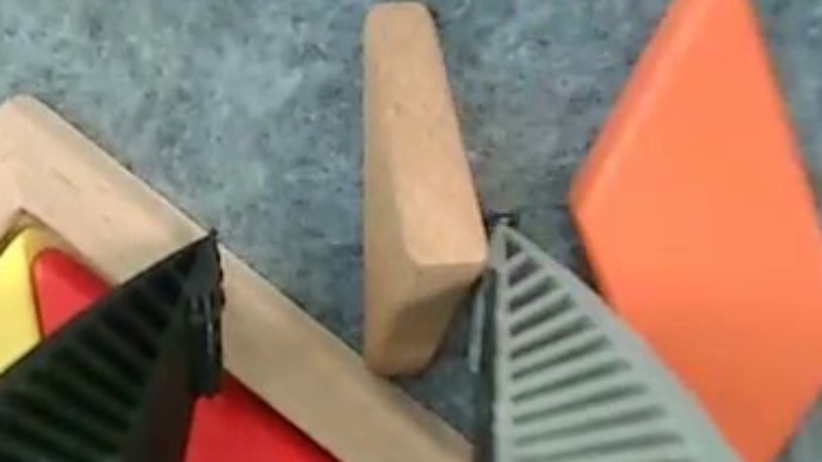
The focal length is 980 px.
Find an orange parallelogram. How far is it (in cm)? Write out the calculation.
Position in the image: (711, 190)
Edge pixels: (644, 53), (776, 460)
Size in the image = sqrt((776 - 644)**2 + (460 - 53)**2) = 428 px
Real size ~ 5.0 cm
Distance from the camera = focal length * real size / size in the image = 980 * 5.0 / 428 = 11.4 cm
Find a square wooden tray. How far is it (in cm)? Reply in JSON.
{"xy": [14, 144], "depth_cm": 12.1}
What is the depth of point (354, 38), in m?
0.121
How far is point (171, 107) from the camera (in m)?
0.126
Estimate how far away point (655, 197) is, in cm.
11.0
